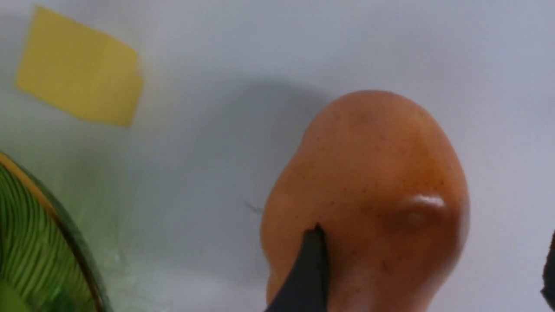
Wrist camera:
the point at (150, 50) depth	20 cm
the point at (1, 278) z distance from camera	21 cm
the point at (180, 220) depth from viewpoint	20 cm
the point at (217, 70) depth (from camera)	19 cm
the point at (349, 66) depth from viewpoint	18 cm
nearer the camera, the point at (277, 216) or the point at (48, 151)	The point at (277, 216)
